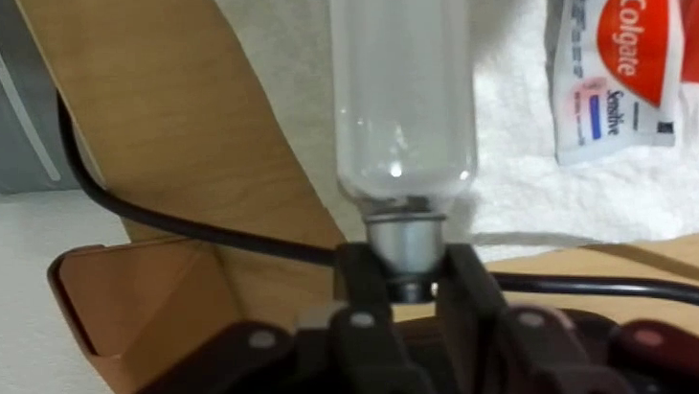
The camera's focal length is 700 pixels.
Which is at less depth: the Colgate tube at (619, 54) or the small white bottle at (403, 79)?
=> the small white bottle
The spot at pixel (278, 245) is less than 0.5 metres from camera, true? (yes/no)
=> yes
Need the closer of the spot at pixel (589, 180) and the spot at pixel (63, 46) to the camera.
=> the spot at pixel (63, 46)
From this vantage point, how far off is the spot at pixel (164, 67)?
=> 0.238 metres
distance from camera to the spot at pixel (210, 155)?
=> 0.263 metres
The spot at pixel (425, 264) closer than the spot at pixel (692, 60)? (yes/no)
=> yes
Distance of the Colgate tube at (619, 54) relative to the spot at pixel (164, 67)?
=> 0.145 metres
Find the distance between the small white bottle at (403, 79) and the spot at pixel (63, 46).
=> 0.133 metres
